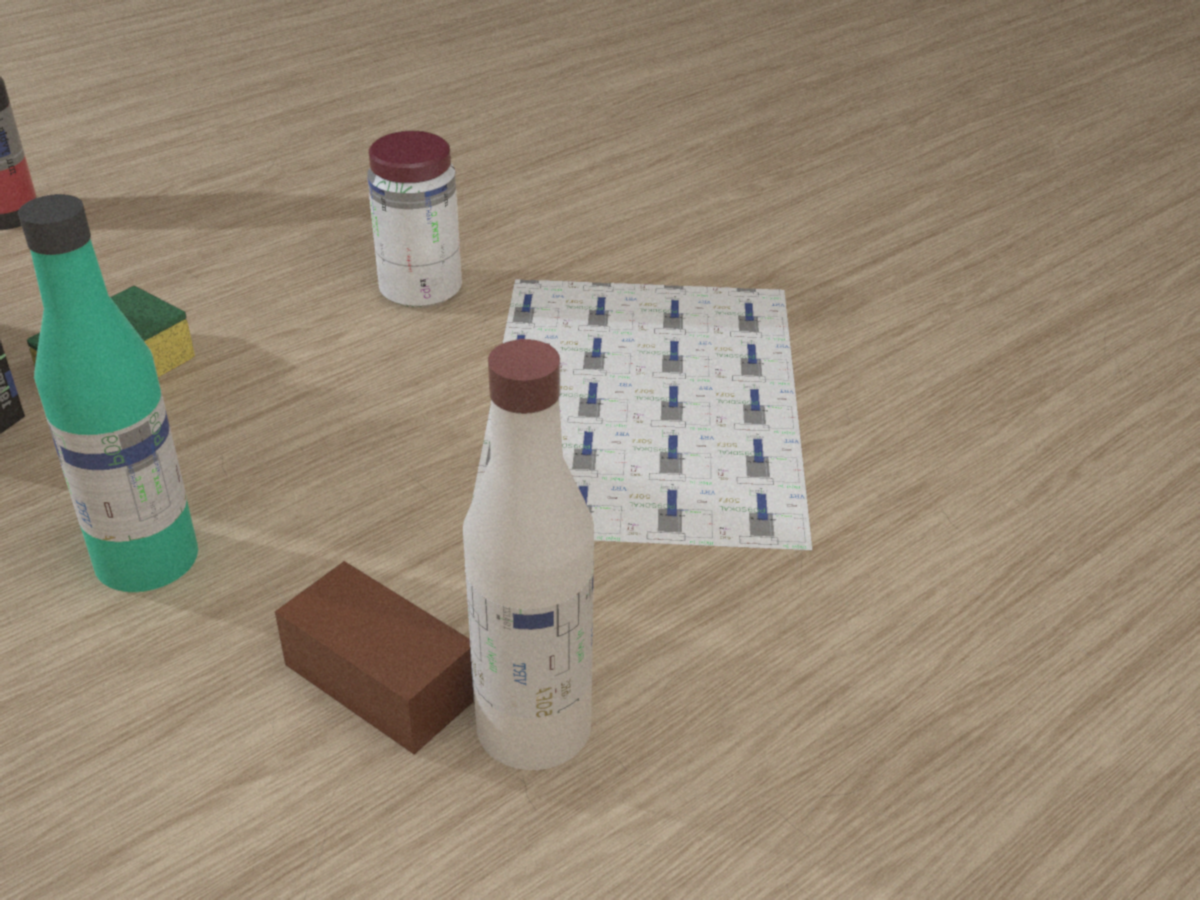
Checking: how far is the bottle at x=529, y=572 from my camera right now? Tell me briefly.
Looks like 581 mm.
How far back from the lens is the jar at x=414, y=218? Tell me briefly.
Looks like 948 mm.
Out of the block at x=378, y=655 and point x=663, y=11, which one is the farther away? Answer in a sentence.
It's point x=663, y=11.
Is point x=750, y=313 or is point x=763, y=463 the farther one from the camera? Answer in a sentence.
The more distant is point x=750, y=313.
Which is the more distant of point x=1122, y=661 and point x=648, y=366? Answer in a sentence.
Point x=648, y=366 lies farther out.
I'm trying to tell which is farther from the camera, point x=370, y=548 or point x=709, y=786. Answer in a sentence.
I think point x=370, y=548.
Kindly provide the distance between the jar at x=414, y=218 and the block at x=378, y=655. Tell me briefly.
approx 388 mm
